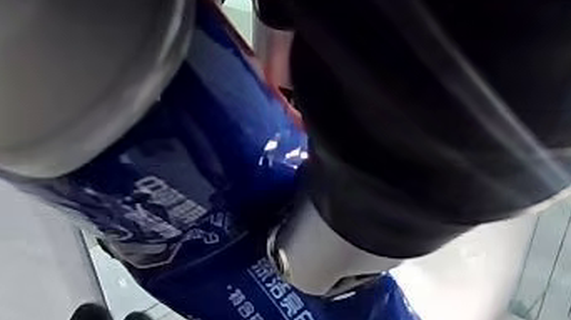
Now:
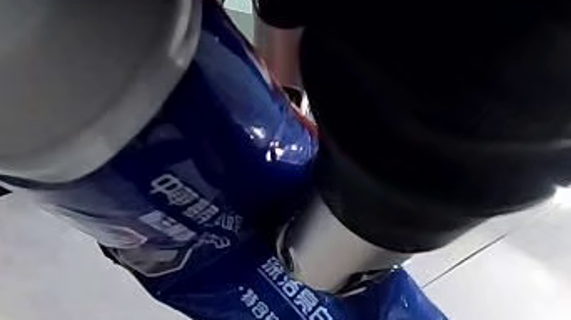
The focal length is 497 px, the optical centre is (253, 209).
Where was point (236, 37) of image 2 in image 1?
on the gripper
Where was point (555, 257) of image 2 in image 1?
[430, 262]
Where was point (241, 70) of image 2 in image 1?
on the gripper
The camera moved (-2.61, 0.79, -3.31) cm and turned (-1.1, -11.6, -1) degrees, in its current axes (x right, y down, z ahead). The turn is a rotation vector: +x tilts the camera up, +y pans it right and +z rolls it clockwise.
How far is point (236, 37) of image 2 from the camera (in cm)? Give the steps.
Same point in image 1: it moves with the camera, so can't triangulate
Estimated depth: about 7.5 cm
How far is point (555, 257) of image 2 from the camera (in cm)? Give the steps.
Same point in image 1: (430, 262)
Lens distortion: small
Without the rotation = (430, 262) rotated by (1.1, 11.6, 1) degrees = (552, 262)
Shift in y = 262 - 257 = 5 px, too small to triangulate
Estimated depth: about 135.1 cm
